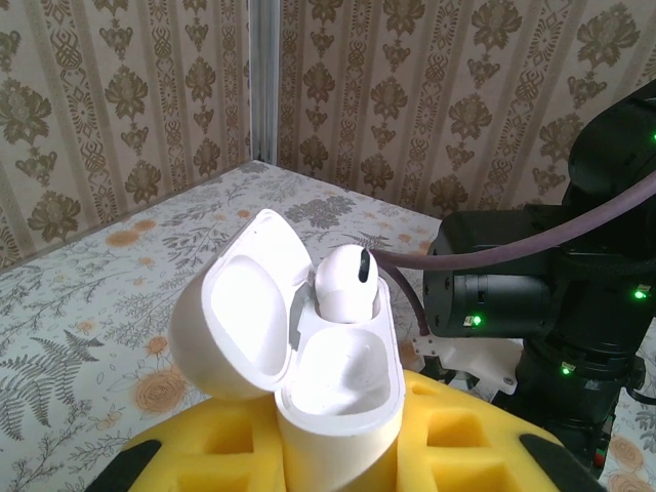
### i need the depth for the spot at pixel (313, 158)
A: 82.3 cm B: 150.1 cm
A

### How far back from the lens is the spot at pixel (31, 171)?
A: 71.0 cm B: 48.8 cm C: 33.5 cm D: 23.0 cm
B

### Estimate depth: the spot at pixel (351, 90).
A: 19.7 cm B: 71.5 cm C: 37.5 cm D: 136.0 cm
B

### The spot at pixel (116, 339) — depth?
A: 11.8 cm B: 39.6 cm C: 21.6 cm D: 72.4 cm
B

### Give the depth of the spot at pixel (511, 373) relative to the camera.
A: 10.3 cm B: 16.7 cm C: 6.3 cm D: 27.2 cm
D

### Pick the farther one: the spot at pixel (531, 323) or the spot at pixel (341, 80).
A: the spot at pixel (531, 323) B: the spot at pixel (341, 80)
B

